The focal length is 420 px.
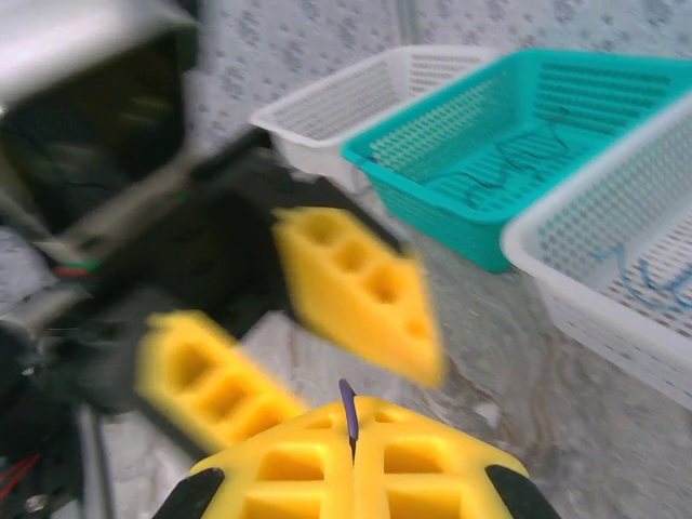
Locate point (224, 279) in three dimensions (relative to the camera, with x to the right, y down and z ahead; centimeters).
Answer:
(-4.3, 0.7, 14.6)

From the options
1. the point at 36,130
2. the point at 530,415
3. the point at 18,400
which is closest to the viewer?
the point at 36,130

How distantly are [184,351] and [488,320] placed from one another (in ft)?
1.14

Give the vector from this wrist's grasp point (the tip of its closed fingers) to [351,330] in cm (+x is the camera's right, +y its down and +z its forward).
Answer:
(0.0, -1.3, 4.1)

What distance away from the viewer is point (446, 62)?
72.5 centimetres

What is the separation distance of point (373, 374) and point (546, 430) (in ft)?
0.48

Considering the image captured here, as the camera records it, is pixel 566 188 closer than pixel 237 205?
No

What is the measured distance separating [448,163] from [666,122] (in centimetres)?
26.7

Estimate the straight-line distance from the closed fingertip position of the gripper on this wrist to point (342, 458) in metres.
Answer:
0.03

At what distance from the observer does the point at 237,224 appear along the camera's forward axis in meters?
0.14

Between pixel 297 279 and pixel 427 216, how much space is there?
344mm

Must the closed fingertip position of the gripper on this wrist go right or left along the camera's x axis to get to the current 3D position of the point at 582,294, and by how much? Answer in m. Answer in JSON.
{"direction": "right", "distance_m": 0.151}

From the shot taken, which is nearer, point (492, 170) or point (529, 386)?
point (529, 386)

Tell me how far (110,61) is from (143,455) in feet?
1.33

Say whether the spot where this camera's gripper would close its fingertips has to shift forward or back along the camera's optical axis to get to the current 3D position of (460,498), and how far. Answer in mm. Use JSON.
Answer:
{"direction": "back", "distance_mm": 35}

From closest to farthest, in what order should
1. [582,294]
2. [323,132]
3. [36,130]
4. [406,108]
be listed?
[36,130]
[582,294]
[406,108]
[323,132]

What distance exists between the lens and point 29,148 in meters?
0.08

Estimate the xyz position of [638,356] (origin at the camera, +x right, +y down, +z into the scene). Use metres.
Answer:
(0.200, 0.066, 0.287)

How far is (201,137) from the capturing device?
0.69 metres

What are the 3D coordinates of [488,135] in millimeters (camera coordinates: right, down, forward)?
(211, -186, 630)

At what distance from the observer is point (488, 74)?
23.52 inches

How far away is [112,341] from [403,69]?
0.82m

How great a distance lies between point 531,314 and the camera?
15.54 inches

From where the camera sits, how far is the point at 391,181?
0.43m

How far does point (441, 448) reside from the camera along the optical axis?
6.9cm

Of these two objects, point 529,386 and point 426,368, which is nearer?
point 426,368

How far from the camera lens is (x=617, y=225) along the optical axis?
0.39m
